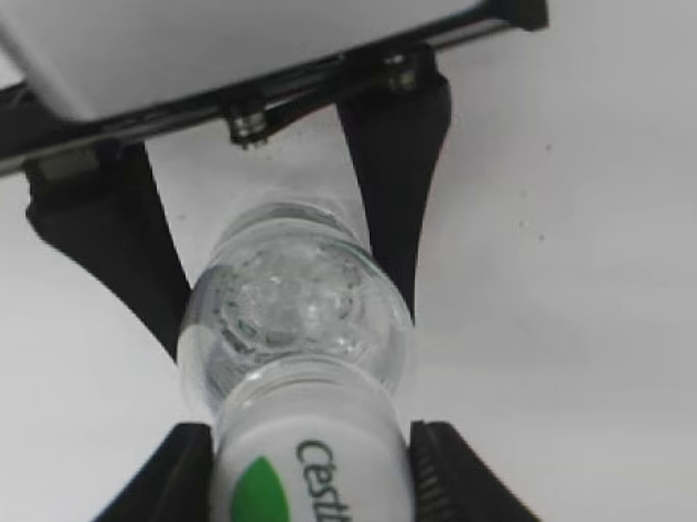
offset from gripper axis to the bottle (cm)	0.3 left / 0.6 up
forward gripper travel left to the bottle (cm)	4.0
the white cap fingertip range (cm)	1.8
